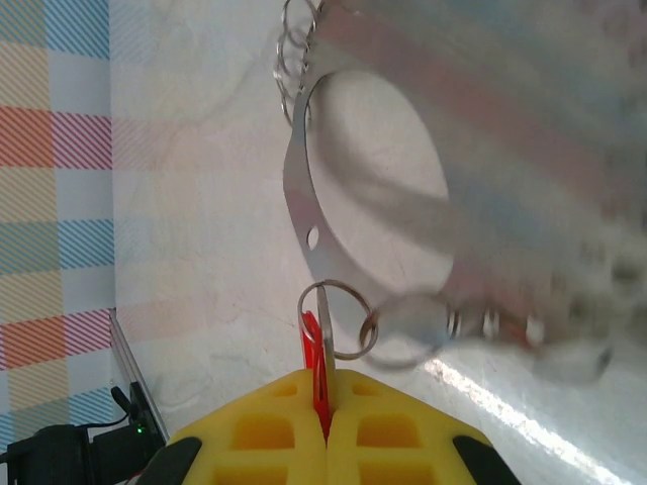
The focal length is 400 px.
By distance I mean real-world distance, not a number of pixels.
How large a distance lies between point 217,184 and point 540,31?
0.744 feet

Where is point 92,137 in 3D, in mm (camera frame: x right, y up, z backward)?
(-372, 174, -648)

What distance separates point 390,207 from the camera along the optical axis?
0.155 meters

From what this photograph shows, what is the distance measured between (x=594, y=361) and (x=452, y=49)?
3.98 inches

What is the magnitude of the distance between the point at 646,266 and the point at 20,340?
84.0cm

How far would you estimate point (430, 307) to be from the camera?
0.143 meters

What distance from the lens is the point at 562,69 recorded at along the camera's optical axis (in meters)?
0.103

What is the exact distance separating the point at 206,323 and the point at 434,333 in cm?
23.1

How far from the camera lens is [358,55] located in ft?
0.535

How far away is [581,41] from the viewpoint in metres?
0.099

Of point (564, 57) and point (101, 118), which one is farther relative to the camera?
point (101, 118)

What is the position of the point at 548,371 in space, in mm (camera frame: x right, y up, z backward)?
(64, -36, -110)

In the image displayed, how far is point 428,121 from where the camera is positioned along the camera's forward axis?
0.138 metres

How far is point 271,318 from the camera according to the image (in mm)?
237

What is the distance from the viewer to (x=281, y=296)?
0.227 metres

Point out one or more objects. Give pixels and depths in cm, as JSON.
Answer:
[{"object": "red-tagged key", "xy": [315, 349], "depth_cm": 7.7}]

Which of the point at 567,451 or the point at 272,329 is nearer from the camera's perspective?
the point at 567,451

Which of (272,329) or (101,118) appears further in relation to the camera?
(101,118)
